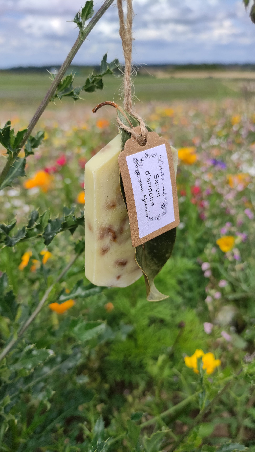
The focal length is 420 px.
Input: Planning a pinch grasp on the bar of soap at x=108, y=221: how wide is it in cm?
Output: approximately 4.8 cm
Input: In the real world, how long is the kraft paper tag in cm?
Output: approximately 5.3 cm
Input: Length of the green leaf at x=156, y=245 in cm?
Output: approximately 9.7 cm
